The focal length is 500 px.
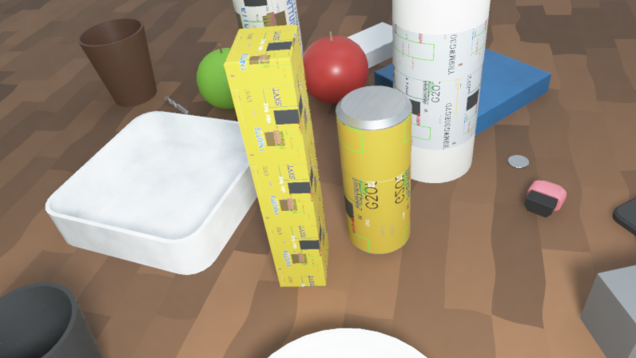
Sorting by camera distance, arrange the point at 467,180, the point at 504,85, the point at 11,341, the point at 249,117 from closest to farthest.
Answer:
the point at 249,117 < the point at 11,341 < the point at 467,180 < the point at 504,85

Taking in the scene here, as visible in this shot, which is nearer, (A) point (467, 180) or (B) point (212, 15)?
(A) point (467, 180)

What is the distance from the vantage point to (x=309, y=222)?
13.95 inches

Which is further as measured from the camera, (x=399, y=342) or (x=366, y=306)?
(x=366, y=306)

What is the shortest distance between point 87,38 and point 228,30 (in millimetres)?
234

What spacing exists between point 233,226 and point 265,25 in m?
0.264

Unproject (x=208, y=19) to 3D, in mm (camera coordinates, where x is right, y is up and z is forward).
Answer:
(-185, 268, 845)

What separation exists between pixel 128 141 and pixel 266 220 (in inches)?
10.32

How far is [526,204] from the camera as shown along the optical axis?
43.3cm

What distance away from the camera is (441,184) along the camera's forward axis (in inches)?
18.78

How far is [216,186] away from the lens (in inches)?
19.91

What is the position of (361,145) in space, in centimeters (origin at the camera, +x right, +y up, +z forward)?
(3.0, 2.3, 34.4)

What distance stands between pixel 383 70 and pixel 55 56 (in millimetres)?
539

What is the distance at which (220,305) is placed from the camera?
1.307ft

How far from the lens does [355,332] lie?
32.2 cm

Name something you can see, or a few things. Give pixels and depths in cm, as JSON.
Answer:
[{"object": "box", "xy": [280, 149], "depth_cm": 31.3}, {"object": "can", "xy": [376, 167], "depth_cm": 35.4}, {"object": "tray", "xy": [160, 192], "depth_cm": 50.8}, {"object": "cup", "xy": [121, 59], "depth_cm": 60.3}]

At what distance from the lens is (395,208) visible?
1.261 feet

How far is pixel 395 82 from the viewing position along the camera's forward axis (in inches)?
17.37
